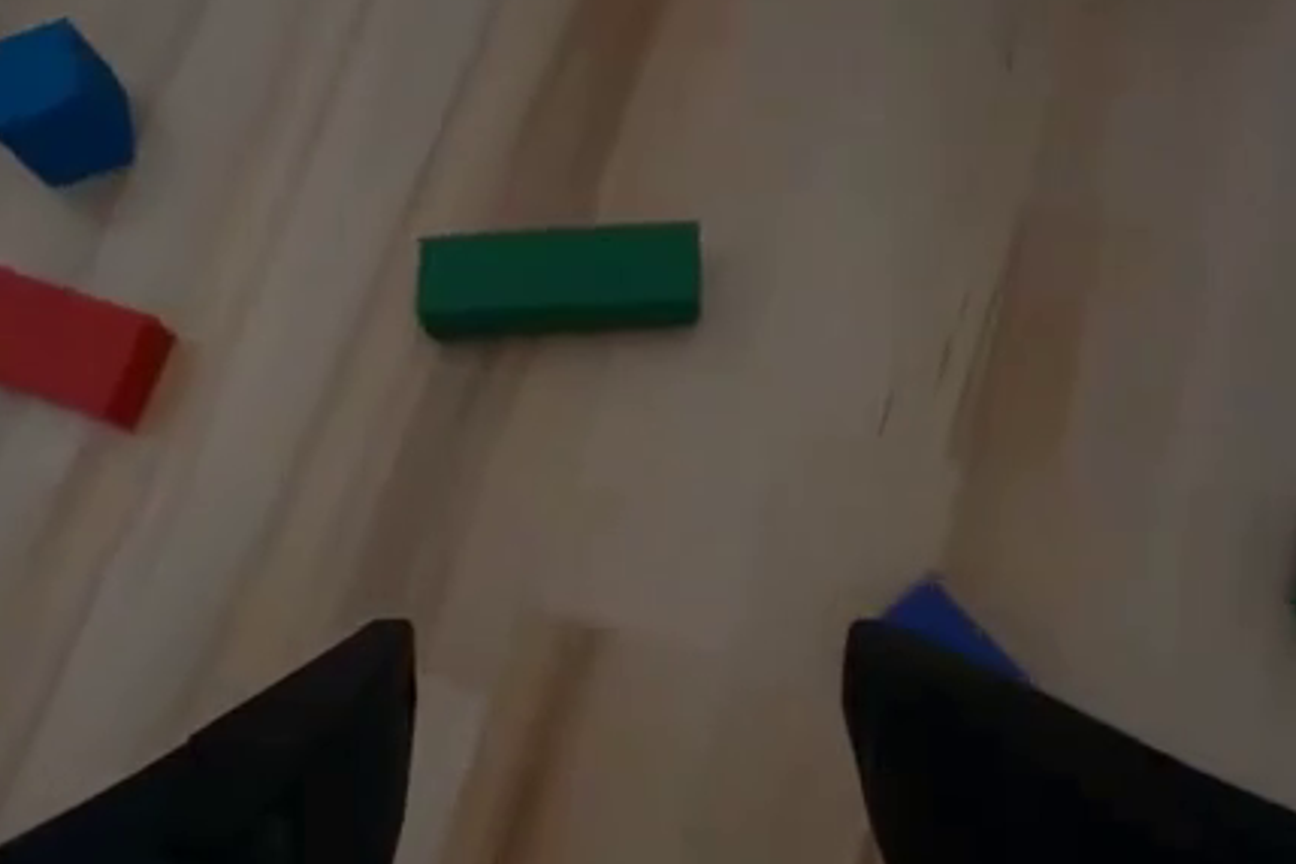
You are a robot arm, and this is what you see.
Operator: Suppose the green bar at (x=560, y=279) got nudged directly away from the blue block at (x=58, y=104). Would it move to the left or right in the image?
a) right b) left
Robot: a
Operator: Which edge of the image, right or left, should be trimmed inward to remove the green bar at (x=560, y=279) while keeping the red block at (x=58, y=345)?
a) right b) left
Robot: a
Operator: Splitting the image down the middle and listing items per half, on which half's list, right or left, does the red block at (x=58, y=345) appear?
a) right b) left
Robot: b
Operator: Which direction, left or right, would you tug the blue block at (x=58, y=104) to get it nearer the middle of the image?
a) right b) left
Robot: a
